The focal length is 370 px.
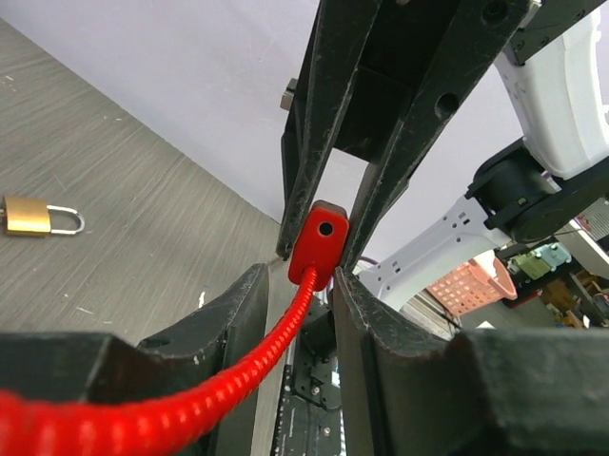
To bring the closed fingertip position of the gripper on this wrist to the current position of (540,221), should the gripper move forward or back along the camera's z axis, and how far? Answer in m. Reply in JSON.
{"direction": "forward", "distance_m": 0.237}

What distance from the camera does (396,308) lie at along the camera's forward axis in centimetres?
51.6

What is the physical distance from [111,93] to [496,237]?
0.672 meters

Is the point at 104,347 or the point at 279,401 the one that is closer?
the point at 104,347

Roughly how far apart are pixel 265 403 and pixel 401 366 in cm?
48.9

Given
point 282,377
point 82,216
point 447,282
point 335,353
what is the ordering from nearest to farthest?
point 82,216 < point 282,377 < point 335,353 < point 447,282

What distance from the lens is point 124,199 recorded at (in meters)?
0.535

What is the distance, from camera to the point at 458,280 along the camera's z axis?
1015 mm

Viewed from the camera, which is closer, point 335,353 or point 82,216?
point 82,216

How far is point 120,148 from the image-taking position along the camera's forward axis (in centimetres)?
59.4

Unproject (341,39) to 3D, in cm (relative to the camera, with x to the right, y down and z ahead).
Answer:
(1.3, -7.0, 13.6)

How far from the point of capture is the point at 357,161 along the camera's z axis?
0.753 m

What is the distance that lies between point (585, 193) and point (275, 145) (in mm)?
524

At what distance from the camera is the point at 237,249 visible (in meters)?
0.636

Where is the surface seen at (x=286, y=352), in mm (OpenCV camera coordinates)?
(-27, 188, 566)

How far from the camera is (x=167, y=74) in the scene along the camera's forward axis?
677 millimetres

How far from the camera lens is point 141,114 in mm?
693

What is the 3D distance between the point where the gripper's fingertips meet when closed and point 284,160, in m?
0.067

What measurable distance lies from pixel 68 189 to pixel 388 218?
23.50 inches

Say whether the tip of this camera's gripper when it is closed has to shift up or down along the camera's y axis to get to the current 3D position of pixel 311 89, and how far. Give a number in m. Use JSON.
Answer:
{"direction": "up", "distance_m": 0.071}

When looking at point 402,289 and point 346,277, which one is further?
point 402,289

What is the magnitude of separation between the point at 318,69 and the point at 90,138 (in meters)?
0.545

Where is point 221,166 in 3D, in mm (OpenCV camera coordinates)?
(-170, -128, 760)

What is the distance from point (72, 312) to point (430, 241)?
0.419 meters

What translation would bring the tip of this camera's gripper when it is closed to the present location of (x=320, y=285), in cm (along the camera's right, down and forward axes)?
(0.9, 0.6, 0.5)

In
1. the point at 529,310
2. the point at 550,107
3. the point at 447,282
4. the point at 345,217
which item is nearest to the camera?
the point at 345,217

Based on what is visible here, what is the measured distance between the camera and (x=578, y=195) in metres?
0.363
